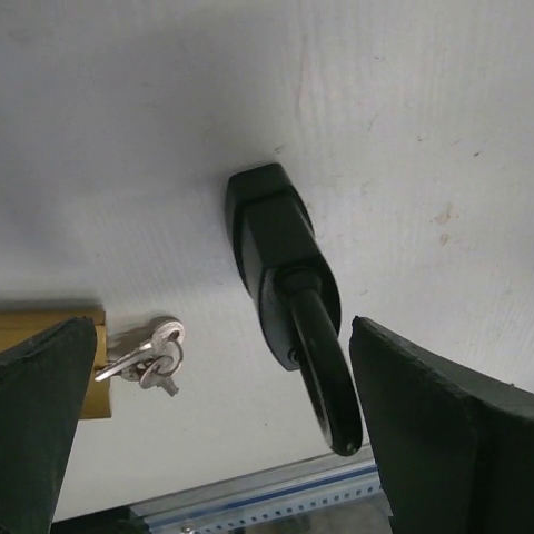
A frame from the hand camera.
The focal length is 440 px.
- The arm must reach the black lock, starting from the key seen at column 164, row 364; which direction across the image is that, left or right?
- Right
- If a visual-servo error is the black lock's pixel position minus the key seen at column 164, row 364's, does the x part of that error point left or right?
- Right
- Stretching a string straight from the camera to each, which of the black lock or the key seen at column 164, row 364 needs less string?
- The black lock
- Someone says the key seen at column 164, row 364 is nearer to the camera than the black lock. Are they right?
- No
